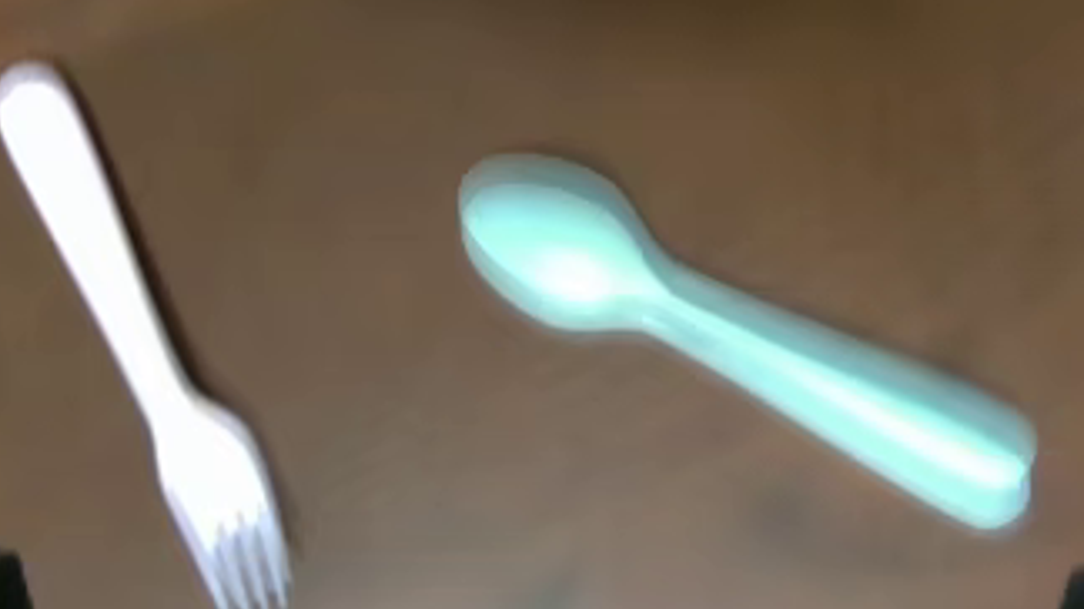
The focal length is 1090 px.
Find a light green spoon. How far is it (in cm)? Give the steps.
Pixel: (570, 255)
Opposite edges: (463, 189), (1026, 505)
Size in the image = √((1026 − 463)² + (505 − 189)²) = 646 px
Physical size ≈ 16.5 cm
Distance from the camera = focal length × physical size / size in the image = 1090 × 16.5 / 646 = 27.8 cm
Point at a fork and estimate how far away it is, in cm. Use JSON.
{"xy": [212, 473], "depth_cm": 29.0}
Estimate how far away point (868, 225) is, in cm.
28.2
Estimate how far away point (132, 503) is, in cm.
29.6
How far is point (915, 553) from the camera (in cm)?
27.5
